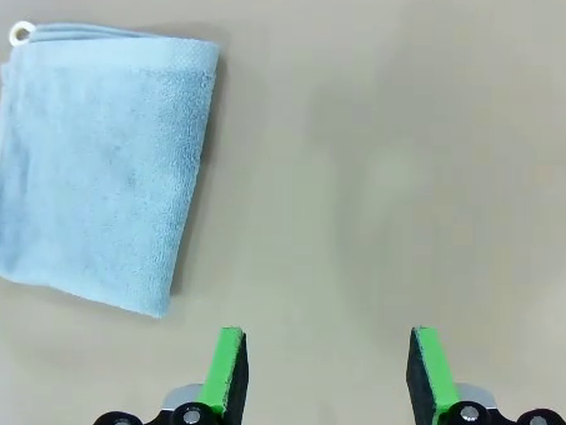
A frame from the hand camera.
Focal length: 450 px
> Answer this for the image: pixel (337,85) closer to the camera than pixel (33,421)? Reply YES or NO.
YES
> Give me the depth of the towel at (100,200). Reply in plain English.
31.2 centimetres or so.
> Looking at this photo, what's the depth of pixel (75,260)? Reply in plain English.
It's about 32.1 centimetres away.
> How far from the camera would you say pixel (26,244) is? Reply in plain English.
I'd estimate 32.5 centimetres.
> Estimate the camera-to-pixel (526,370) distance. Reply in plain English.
Pixel (526,370) sits about 29.2 centimetres away.
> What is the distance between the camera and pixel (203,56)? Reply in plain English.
It's about 28.6 centimetres away.
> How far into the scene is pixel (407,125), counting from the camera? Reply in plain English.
About 28.3 centimetres from the camera.
